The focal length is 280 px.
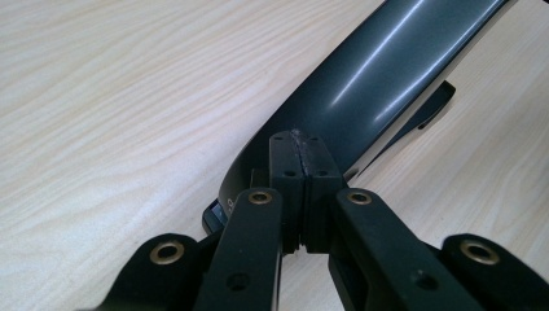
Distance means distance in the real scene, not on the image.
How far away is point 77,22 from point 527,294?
0.311m

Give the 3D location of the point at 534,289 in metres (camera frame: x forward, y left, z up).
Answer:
(0.049, -0.046, -0.024)

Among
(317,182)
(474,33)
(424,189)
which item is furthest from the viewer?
(424,189)

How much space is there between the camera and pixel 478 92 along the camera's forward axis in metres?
0.260

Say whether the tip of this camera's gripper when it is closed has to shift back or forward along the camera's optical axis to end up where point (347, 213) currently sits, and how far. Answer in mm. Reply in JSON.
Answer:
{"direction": "back", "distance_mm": 44}

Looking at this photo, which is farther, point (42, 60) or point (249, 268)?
point (42, 60)

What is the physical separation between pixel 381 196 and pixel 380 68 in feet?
0.398

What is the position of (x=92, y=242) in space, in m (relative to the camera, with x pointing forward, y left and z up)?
(0.158, 0.103, -0.050)

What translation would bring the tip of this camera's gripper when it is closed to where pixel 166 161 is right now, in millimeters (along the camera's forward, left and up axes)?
(75, 82, 2)

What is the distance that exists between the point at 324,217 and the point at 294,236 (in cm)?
1.1

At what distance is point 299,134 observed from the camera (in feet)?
0.335

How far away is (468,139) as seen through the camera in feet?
0.758

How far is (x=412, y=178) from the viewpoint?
207 mm

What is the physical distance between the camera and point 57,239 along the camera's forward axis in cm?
15.7

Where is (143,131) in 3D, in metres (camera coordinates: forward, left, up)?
(0.195, 0.091, 0.016)

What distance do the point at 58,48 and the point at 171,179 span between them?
14.8 centimetres

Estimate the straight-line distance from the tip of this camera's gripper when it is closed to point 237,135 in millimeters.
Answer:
101

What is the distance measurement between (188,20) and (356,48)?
0.207 metres

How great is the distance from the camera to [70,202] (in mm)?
167

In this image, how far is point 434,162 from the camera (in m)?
0.216

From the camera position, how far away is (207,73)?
0.227 metres

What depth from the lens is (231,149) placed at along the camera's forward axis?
0.649 ft

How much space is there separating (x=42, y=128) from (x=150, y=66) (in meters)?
0.086

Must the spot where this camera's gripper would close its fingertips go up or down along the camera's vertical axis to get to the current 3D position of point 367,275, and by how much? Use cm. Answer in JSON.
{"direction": "down", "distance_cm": 1.8}

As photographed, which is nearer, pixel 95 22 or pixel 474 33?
pixel 474 33

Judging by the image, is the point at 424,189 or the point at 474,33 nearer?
the point at 474,33

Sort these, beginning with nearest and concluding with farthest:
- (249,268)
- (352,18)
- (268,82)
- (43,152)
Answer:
(249,268), (43,152), (268,82), (352,18)
